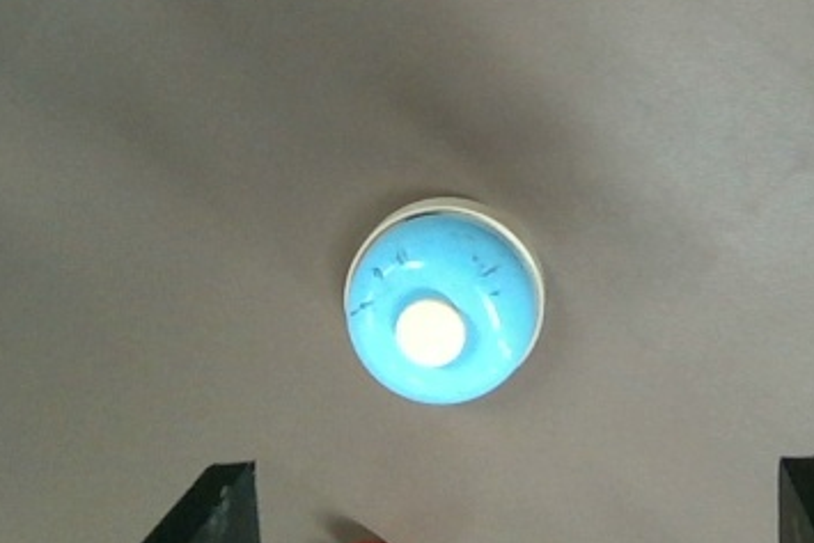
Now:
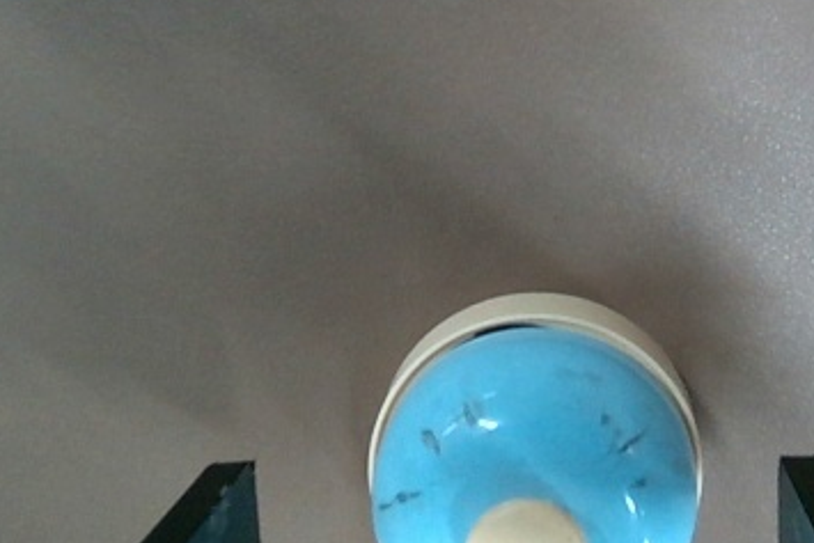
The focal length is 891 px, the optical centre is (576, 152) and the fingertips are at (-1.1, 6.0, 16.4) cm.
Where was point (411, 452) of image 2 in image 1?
[368, 280]
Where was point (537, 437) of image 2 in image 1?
[437, 270]
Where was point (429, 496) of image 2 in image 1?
[378, 303]
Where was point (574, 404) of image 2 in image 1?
[458, 251]
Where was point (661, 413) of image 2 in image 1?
[510, 258]
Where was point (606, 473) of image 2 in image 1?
[475, 287]
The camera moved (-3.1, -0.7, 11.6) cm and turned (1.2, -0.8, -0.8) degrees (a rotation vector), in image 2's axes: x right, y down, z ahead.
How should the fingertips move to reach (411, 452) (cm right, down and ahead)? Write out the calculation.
In image 1: (368, 280)
Lens distortion: small
Corrected for the turn = (368, 280) rotated by (-1.2, 0.8, 0.8) degrees = (379, 296)
Disparity in y = 296 - 452 = -156 px
Pixels from centre = 296 - 152 = 144 px
Depth = (focal length * move down - pixels from centre * move ahead) / disparity = (891 * (-0.7) - 144 * 11.6) / (-156) = (-623.7 - 1670.4) / (-156) = -2294.1 / (-156) = 14.7 cm
Right of the camera = (x - centre x) * depth / focal length = (411 - 576) * 14.7 / 891 = -2.7 cm
Down from the camera = (y - centre y) * depth / focal length = (452 - 152) * 14.7 / 891 = 4.9 cm
Offset = (right, down, depth) - fingertips = (-2.7, 4.9, 14.7) - (-1.1, 6.0, 16.4) = (-1.6, -1.1, -1.7) cm
Is that point where the fingertips would close? maybe
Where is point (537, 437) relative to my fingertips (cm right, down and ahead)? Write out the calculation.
In image 1: (437, 270)
Lens distortion: small
Corrected for the turn = (437, 270) rotated by (-1.2, 0.8, 0.8) degrees = (448, 287)
Disparity in y = 287 - 437 = -150 px
Pixels from centre = 287 - 152 = 135 px
Depth = (focal length * move down - pixels from centre * move ahead) / disparity = (891 * (-0.7) - 135 * 11.6) / (-150) = (-623.7 - 1566) / (-150) = -2189.7 / (-150) = 14.6 cm
Right of the camera = (x - centre x) * depth / focal length = (537 - 576) * 14.6 / 891 = -0.6 cm
Down from the camera = (y - centre y) * depth / focal length = (437 - 152) * 14.6 / 891 = 4.7 cm
Offset = (right, down, depth) - fingertips = (-0.6, 4.7, 14.6) - (-1.1, 6.0, 16.4) = (0.5, -1.3, -1.8) cm
Is that point where the fingertips would close? maybe
